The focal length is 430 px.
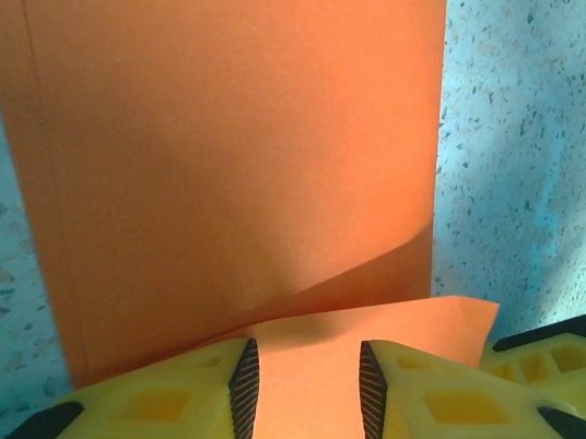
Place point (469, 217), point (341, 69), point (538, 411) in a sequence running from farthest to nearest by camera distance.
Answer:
point (469, 217), point (341, 69), point (538, 411)

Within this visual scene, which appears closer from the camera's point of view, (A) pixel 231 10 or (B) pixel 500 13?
(A) pixel 231 10

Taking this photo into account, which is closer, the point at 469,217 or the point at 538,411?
the point at 538,411

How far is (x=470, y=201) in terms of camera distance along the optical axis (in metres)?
0.139

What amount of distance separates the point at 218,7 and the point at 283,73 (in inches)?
0.71

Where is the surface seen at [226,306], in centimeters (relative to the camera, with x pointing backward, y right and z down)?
(-9.2, -1.4, 1.8)

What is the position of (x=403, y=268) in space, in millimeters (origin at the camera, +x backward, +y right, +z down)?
(-125, 33, 14)

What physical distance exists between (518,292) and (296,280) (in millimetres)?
120

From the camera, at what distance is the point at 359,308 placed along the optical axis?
4.58 inches

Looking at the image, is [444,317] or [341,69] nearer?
[341,69]

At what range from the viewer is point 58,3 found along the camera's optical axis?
0.062 meters

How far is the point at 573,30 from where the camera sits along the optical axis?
15.4 centimetres

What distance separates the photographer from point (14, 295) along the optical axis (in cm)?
6.8

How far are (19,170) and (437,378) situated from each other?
74 mm

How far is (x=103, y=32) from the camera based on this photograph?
6.6cm

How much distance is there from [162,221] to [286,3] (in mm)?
49

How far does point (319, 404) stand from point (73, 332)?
0.069m

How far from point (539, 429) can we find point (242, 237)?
0.060 m

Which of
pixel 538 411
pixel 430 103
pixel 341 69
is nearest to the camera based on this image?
pixel 538 411

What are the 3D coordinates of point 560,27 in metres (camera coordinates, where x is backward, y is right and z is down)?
(-0.148, 0.097, -0.070)

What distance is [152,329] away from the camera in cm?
8.3

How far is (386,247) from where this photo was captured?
0.389 ft

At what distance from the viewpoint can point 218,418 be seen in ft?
0.202
